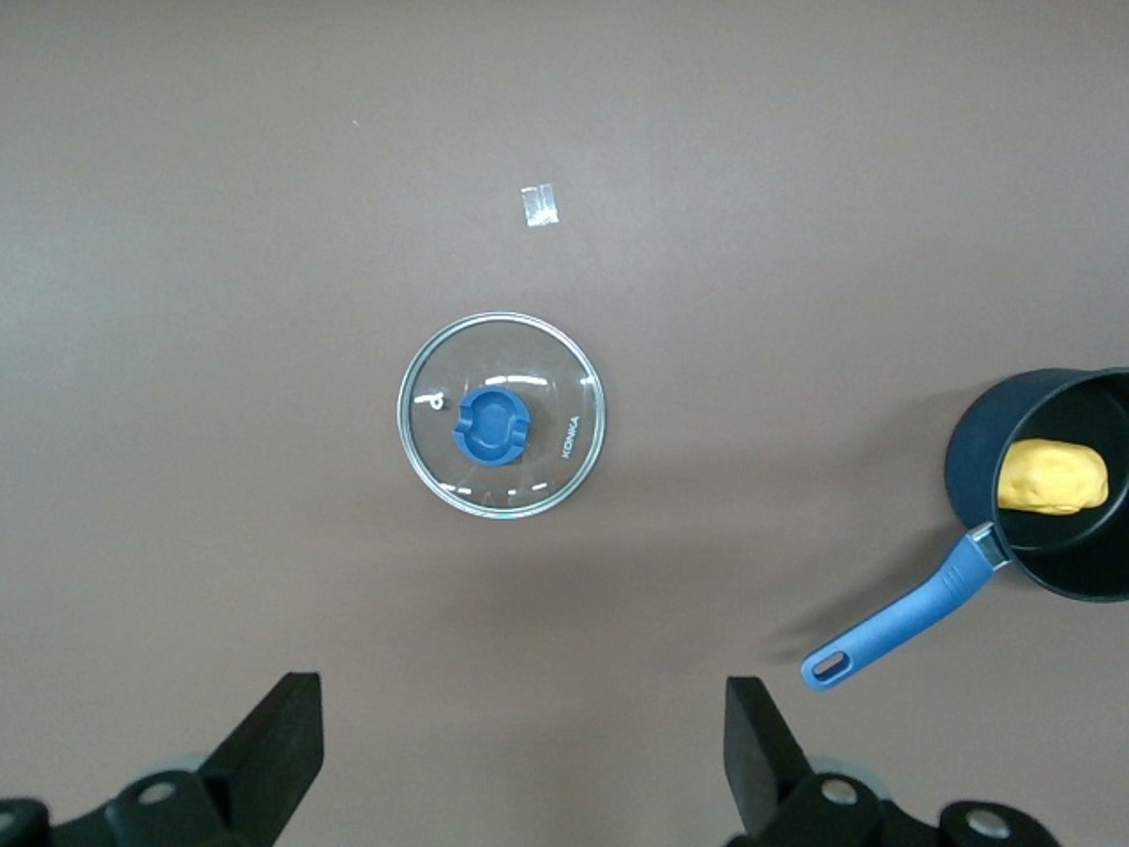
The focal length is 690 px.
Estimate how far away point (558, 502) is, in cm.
57.2
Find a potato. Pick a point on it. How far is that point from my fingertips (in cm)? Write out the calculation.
Where the fingertips would meet: pixel (527, 689), depth: about 16.4 cm
Potato: pixel (1055, 479), depth: about 51.1 cm
Forward = object depth - fingertip depth = 51.1 - 16.4 = 34.7 cm
Right of the fingertips: about 37.7 cm
Down from the fingertips: about -2.6 cm
Total distance = sqrt(forward^2 + right^2 + down^2) = sqrt(34.7^2 + 37.7^2 + (-2.6)^2) = 51.3 cm
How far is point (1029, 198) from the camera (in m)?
0.523
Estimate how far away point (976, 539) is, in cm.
49.4
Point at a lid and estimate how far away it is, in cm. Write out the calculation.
Pixel: (500, 436)
Edge pixels: (399, 415), (604, 415)
Apparent size = 604 - 399 = 205 px
Actual size: about 17.0 cm
Distance = focal length * actual size / apparent size = 690 * 17.0 / 205 = 57.2 cm
